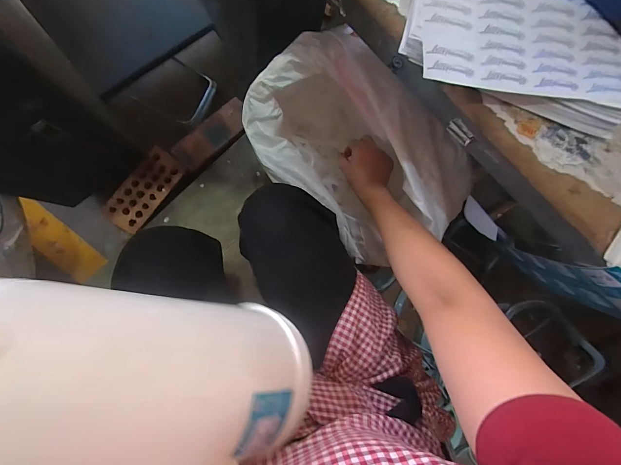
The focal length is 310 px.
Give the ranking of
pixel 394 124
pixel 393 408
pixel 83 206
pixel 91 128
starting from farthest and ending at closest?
pixel 83 206, pixel 91 128, pixel 394 124, pixel 393 408

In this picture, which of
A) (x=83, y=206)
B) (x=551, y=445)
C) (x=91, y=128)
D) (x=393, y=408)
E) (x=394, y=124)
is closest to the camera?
(x=551, y=445)

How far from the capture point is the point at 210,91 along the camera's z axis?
0.90 meters

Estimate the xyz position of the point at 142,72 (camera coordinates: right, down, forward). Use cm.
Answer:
(-45.4, -43.2, 83.8)

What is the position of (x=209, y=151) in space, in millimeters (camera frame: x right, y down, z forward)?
(-270, -216, 825)

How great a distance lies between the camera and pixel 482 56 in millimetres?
290

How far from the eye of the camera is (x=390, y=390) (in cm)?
40.4

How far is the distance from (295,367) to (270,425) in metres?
0.05

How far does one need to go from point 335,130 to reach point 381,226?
312mm

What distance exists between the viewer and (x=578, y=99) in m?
0.30

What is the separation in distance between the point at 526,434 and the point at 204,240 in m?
0.41

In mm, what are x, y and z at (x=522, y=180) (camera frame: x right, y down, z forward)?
(226, -55, 328)

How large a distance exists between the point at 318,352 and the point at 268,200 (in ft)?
0.67

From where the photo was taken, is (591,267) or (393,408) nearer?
(591,267)

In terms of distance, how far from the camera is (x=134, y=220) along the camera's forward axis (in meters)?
0.82

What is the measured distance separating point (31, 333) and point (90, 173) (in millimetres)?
834

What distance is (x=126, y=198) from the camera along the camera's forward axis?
0.82m

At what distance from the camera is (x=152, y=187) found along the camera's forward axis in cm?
84.0

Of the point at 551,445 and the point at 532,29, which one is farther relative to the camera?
the point at 532,29

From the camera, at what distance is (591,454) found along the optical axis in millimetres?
171

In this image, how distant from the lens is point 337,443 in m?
0.24

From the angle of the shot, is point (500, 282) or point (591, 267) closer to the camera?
point (591, 267)

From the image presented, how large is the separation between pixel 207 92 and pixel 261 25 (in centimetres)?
35.2
